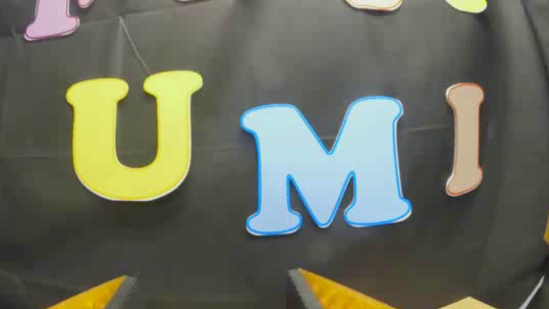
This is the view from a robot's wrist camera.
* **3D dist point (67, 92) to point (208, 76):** 436 mm
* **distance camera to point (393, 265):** 791 mm
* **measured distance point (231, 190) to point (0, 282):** 819 mm
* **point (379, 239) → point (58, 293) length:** 877 mm
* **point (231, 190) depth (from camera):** 766 mm
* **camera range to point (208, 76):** 829 mm
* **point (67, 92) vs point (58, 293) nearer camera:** point (58, 293)
